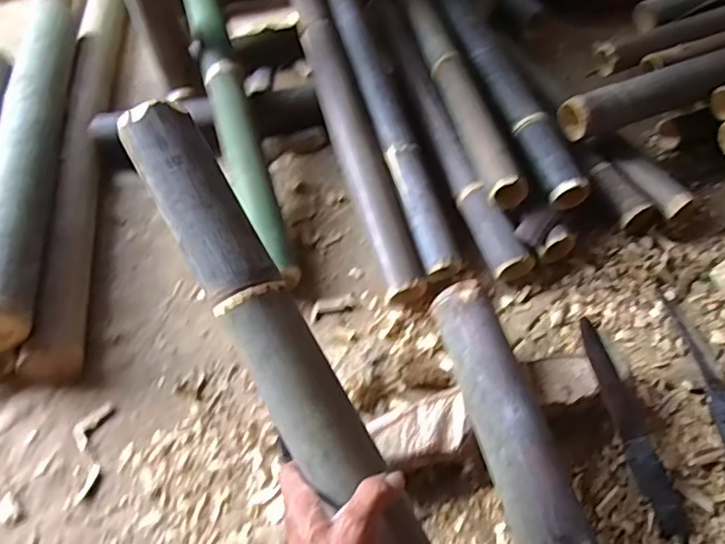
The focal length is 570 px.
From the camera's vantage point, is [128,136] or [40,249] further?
[40,249]

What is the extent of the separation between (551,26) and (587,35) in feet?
0.264

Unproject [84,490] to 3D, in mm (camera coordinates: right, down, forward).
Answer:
(-314, 250, 685)

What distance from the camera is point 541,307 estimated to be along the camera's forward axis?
79.0 cm

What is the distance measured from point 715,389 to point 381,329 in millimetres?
446

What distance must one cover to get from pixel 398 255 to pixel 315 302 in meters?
0.138

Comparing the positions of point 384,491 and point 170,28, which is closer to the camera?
point 384,491

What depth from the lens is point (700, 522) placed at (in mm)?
613

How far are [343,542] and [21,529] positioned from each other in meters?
0.463

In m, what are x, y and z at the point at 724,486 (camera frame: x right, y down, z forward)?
(0.425, 0.251, 0.629)

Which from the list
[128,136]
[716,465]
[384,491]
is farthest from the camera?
[716,465]

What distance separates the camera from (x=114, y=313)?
829 millimetres

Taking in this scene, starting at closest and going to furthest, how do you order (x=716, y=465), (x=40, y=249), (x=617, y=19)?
(x=716, y=465)
(x=40, y=249)
(x=617, y=19)

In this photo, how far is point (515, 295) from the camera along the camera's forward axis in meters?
0.805

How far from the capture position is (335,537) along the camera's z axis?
398 millimetres

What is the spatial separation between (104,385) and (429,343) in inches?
16.68

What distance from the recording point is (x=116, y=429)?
0.728 metres

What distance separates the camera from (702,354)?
729 mm

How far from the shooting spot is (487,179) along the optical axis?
0.819 meters

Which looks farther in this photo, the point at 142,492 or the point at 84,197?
the point at 84,197

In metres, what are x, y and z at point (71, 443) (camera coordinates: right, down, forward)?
(-0.345, 0.205, 0.719)

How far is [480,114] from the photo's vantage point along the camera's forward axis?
2.814 ft

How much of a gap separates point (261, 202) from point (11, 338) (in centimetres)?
34.8
